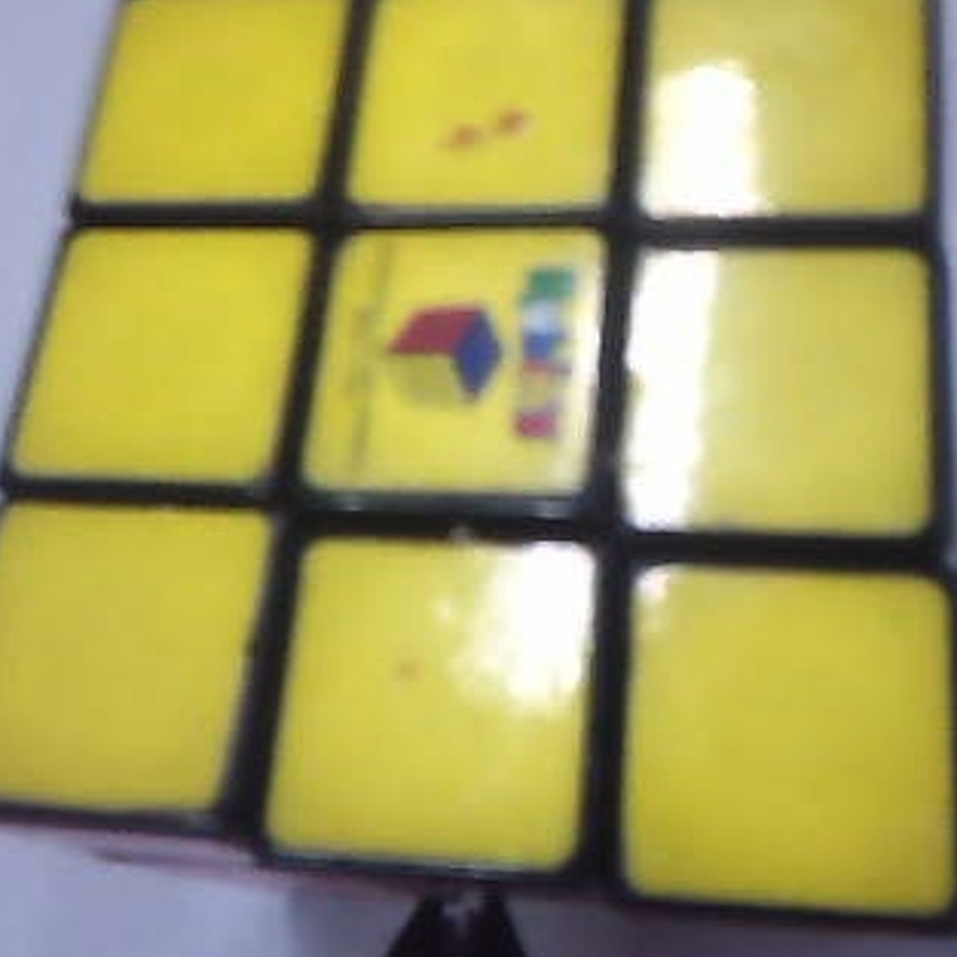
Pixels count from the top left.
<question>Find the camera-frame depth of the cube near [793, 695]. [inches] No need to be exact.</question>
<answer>roughly 3 in</answer>
